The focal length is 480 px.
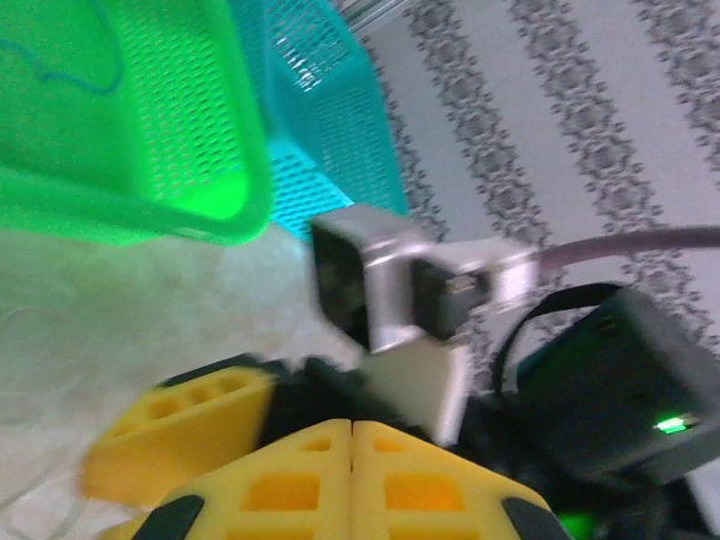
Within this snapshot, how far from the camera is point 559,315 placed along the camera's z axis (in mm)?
679

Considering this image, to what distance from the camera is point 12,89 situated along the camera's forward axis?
0.283 metres

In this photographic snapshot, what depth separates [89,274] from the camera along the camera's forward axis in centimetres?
29.0

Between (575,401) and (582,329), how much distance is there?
0.090 ft

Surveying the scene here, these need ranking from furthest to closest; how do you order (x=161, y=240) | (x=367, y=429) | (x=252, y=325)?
1. (x=252, y=325)
2. (x=161, y=240)
3. (x=367, y=429)

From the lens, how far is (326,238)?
157mm

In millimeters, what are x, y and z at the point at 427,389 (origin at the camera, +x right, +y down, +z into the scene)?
(22, 40, 160)

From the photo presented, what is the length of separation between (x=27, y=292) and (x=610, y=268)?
652 mm

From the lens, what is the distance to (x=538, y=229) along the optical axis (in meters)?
0.684

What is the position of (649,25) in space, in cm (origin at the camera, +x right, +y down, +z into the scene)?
(36.9, -31.2, 61.5)

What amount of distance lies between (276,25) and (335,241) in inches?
22.31

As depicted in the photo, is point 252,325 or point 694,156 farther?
point 694,156

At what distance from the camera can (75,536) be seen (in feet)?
0.754

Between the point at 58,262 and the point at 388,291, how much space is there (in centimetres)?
22.7

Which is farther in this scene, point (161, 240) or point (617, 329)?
point (161, 240)

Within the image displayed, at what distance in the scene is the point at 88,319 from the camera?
0.279 metres

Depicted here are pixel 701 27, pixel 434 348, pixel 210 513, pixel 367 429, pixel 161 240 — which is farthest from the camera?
pixel 701 27

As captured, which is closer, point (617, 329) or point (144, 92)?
point (617, 329)

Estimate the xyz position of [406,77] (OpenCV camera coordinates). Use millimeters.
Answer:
(72, -299, 746)

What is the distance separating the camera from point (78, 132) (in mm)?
316

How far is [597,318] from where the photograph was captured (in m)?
0.181

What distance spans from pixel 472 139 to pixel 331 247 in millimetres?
613

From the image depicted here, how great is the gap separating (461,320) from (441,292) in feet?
0.040
